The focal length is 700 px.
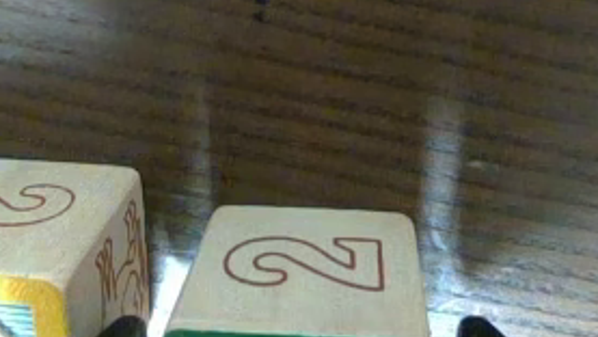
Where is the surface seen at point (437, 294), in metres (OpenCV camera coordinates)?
(0.021, 0.019, 0.110)

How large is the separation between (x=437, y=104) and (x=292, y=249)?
0.028m

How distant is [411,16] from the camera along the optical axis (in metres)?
0.092

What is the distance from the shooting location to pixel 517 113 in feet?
0.318

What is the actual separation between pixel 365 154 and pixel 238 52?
2.3cm

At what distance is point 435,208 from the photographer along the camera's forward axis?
104 mm

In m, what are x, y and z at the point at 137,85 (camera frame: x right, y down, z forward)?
(-0.023, -0.012, 0.100)

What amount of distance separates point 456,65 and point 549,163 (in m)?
0.020

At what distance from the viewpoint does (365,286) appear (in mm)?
87

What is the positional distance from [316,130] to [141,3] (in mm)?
30

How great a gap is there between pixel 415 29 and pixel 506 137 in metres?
0.020

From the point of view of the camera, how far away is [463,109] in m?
0.097

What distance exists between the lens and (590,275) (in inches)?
4.19

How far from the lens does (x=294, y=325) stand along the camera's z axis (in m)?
0.079

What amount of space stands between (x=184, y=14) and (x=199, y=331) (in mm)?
42

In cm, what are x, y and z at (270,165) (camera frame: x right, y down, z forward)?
(-0.4, -0.1, 10.3)

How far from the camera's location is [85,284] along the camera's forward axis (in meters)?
0.086

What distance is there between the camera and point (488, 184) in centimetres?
10.2
